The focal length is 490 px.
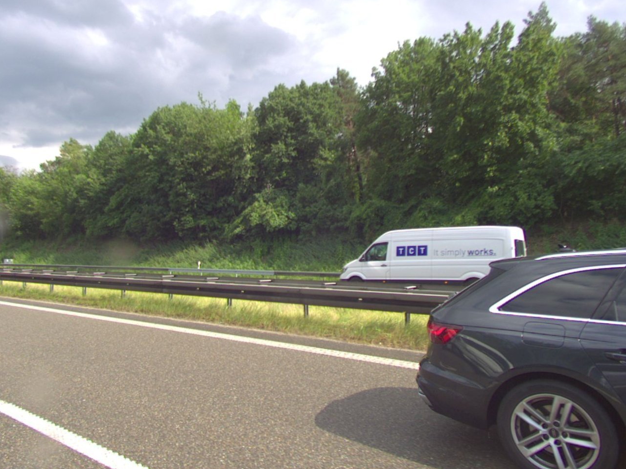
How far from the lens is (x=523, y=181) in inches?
1321

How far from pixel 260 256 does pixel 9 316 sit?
31672mm

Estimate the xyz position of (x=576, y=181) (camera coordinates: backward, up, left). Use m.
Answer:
(-31.62, 3.07, -15.61)

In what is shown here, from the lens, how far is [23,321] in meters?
9.93

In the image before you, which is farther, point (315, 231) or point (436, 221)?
point (315, 231)

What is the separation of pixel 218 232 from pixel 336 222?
1483 cm

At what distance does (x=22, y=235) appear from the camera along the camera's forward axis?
73.2 m

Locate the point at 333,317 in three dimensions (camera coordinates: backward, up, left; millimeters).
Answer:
(-9519, -1559, -369)

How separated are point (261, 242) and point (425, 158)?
52.0ft

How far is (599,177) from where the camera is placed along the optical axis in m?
31.0

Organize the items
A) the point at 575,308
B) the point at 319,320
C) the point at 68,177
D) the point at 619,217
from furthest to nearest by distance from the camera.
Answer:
the point at 68,177 → the point at 619,217 → the point at 319,320 → the point at 575,308

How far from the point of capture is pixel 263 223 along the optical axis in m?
43.2

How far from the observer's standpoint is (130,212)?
5645cm

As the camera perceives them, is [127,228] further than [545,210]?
Yes

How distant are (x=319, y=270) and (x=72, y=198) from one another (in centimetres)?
4825

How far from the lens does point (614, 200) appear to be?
31351 millimetres

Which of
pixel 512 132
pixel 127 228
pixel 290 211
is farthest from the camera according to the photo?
pixel 127 228

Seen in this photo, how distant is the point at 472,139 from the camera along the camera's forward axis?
3693 centimetres

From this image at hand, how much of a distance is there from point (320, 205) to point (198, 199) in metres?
15.6

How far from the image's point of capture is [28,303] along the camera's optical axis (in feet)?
45.3

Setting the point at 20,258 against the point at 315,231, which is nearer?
the point at 315,231

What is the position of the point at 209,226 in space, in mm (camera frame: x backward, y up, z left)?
(-49351, 784, 10647)

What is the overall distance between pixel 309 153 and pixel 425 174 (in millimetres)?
13661
